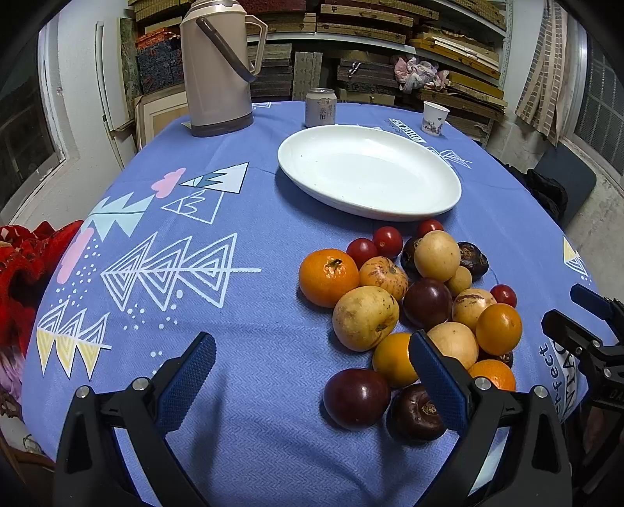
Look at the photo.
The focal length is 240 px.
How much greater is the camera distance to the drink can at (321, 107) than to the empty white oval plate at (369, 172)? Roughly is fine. ~85 millimeters
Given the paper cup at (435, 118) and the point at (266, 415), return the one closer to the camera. the point at (266, 415)
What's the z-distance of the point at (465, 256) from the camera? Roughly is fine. ~203 millimeters
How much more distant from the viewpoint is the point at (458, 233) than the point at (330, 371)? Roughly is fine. ~101 millimeters
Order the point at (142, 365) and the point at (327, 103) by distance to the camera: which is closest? the point at (142, 365)
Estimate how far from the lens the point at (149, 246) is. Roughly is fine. ~224 millimeters
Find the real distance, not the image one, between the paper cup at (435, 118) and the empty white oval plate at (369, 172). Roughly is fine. ~365 millimeters
